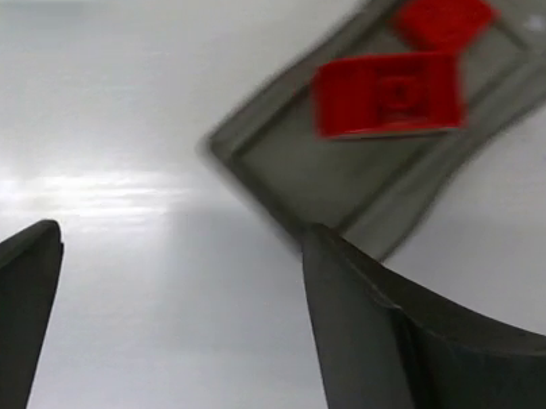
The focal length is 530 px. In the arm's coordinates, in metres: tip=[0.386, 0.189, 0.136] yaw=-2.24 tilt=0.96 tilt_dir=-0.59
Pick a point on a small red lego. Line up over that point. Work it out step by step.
Small red lego: at (381, 93)
Going straight down, the gripper lands at: (217, 224)
Error right in the image ≈ 0.073 m
Error up in the image ≈ 0.056 m
Image right, in the arm's axes = (cos(yaw), sin(yaw)) = (cos(-2.24), sin(-2.24)) = (-0.620, -0.784)
Image up, in the arm's axes = (-sin(yaw), cos(yaw)) = (0.784, -0.620)
Move = error right * image right + error up * image up = 0.073 * (-0.620, -0.784) + 0.056 * (0.784, -0.620) = (-0.001, -0.092) m
Target = tip + move = (0.386, 0.189) + (-0.001, -0.092) = (0.385, 0.097) m
Length of the move = sqrt((-0.001)^2 + (-0.092)^2) = 0.092 m
Lined up before the move (within 0.02 m)? 0.092 >= 0.02, so no
